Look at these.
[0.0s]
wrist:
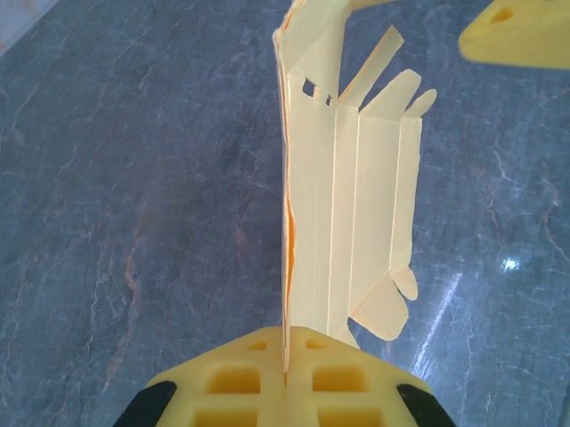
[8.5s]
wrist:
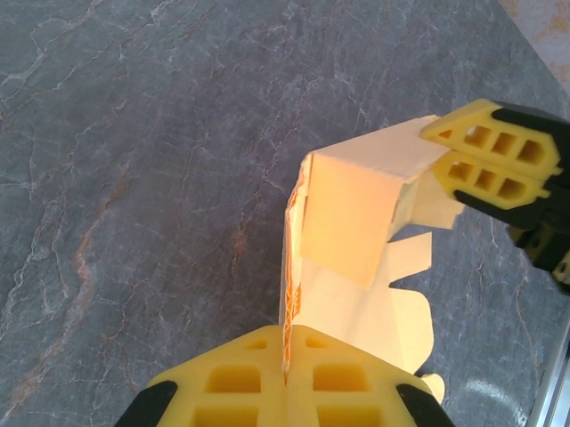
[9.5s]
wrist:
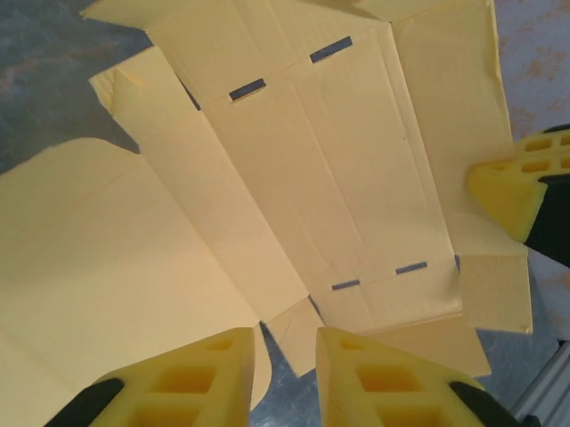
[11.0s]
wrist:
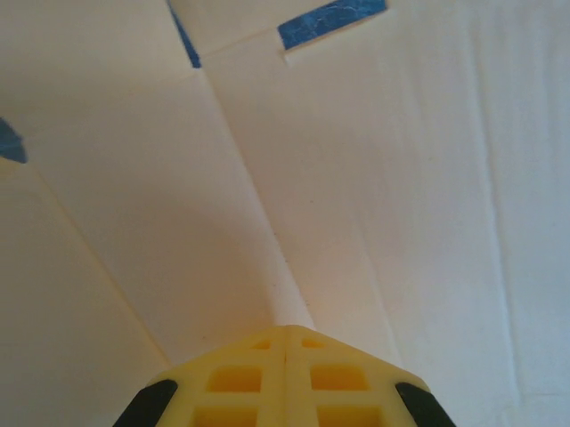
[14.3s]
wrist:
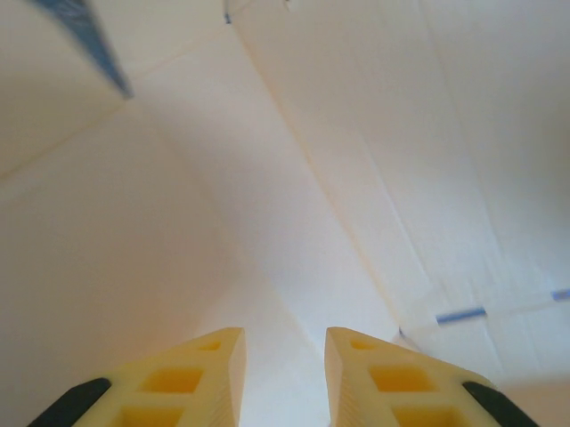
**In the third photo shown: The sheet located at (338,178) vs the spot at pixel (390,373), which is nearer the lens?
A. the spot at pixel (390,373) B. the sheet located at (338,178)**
A. the spot at pixel (390,373)

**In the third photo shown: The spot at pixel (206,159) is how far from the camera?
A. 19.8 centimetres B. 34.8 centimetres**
A. 19.8 centimetres

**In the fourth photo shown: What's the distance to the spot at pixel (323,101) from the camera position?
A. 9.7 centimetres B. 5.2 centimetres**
A. 9.7 centimetres

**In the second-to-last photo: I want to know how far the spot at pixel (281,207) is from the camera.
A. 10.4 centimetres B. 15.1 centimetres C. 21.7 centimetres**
A. 10.4 centimetres

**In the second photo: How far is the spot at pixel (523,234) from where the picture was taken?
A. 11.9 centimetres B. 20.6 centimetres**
B. 20.6 centimetres

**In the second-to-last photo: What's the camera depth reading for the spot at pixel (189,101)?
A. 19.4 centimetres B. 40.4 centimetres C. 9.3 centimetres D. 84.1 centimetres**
C. 9.3 centimetres

